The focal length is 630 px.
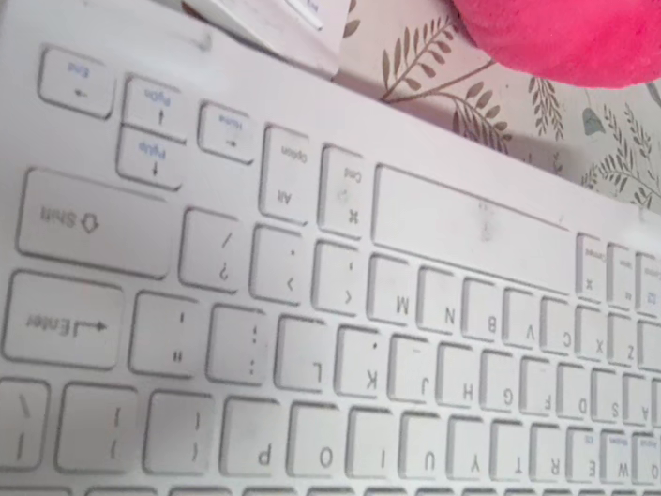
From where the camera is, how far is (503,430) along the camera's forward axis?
177mm

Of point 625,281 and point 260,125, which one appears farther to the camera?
point 625,281

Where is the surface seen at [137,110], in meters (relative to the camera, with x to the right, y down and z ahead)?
(-0.036, -0.023, 0.109)

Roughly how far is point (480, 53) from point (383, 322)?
94 millimetres

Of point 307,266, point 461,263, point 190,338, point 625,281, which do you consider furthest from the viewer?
point 625,281

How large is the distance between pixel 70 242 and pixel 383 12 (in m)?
0.106

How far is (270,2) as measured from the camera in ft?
0.456

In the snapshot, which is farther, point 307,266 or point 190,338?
point 307,266

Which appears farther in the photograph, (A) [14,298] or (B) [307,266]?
(B) [307,266]

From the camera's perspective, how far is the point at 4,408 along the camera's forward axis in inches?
3.44

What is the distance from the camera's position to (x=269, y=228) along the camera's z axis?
5.12 inches

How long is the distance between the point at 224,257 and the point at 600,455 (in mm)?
142

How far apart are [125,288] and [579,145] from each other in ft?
0.646

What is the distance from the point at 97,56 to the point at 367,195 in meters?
0.069

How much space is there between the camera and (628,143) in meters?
0.293

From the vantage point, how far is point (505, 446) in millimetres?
177

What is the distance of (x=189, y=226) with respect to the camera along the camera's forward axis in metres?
0.116

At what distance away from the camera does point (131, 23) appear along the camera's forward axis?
11.0 centimetres

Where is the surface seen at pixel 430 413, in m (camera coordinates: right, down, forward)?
(0.022, 0.038, 0.158)

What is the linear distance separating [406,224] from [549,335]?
63mm

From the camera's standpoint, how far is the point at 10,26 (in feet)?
0.313

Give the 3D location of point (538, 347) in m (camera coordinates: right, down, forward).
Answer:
(0.056, 0.027, 0.191)

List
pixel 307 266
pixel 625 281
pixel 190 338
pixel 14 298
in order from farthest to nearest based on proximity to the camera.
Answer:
pixel 625 281 → pixel 307 266 → pixel 190 338 → pixel 14 298
